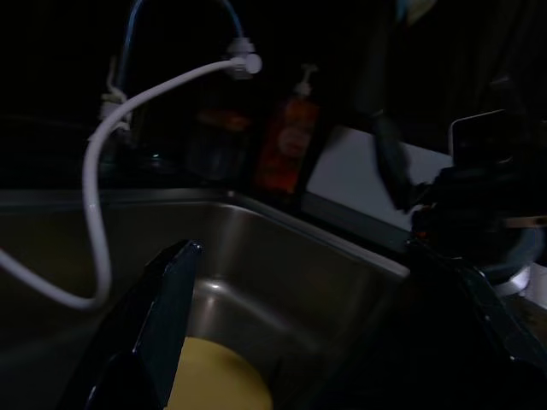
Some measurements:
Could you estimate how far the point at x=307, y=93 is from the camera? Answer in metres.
~0.636 meters
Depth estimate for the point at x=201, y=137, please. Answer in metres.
~0.620 meters
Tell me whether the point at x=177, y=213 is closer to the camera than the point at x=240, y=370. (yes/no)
no
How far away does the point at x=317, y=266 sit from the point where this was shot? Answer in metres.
~0.560 meters
